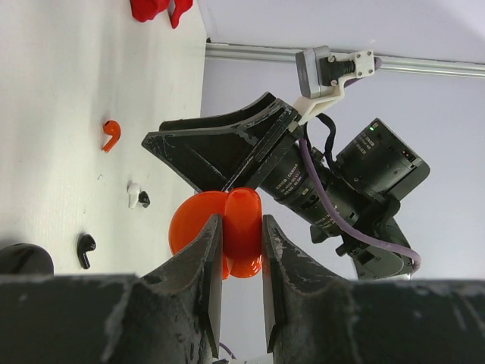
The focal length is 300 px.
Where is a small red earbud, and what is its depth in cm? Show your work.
Position in the image: (111, 128)
Endpoints: (111, 148), (112, 120)
Span in the image = √((112 − 111)² + (148 − 120)²) = 28 px
Real span ≈ 2.8 cm
Depth = focal length × real span / span in the image = 300 × 2.8 / 28 = 30.0 cm
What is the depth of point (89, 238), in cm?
26.4
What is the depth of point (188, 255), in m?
0.092
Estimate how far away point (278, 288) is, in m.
0.063
